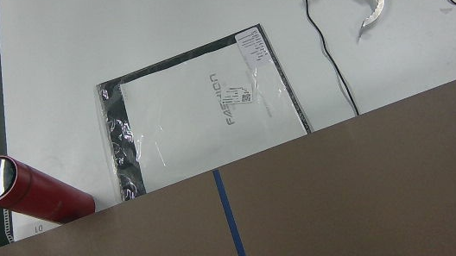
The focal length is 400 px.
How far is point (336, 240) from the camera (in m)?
0.540
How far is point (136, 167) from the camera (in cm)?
73.5
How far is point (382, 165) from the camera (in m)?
0.573
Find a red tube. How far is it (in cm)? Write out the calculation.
Pixel: (5, 184)
Edge pixels: (28, 215), (40, 172)
Span in pixels = √((40 − 28)² + (215 − 172)²) = 45 px
Actual span ≈ 6.3 cm
Depth = focal length × actual span / span in pixels = 400 × 6.3 / 45 = 56.0 cm
